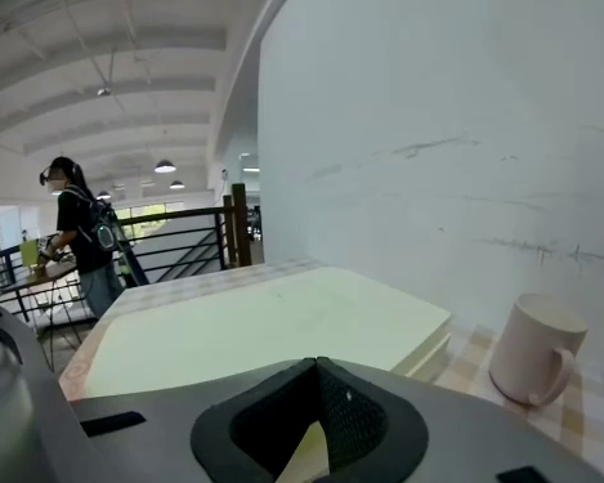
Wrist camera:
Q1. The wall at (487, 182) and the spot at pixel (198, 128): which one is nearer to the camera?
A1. the wall at (487, 182)

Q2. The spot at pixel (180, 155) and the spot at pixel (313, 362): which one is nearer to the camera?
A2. the spot at pixel (313, 362)

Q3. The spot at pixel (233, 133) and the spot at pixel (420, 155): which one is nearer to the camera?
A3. the spot at pixel (420, 155)

